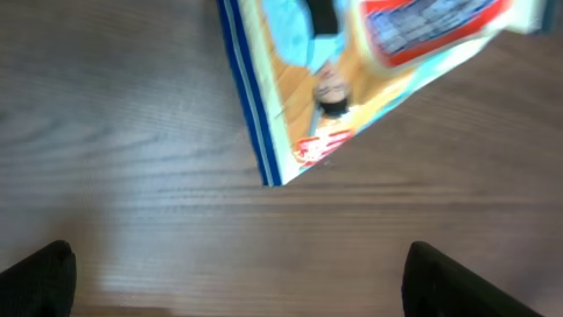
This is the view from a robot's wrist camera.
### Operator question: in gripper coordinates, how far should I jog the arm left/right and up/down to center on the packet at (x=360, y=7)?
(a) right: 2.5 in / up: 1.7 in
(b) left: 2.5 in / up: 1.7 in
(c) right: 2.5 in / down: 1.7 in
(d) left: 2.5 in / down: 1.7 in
a

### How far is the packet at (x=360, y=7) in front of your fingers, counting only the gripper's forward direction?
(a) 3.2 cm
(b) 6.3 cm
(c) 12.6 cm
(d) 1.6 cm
c

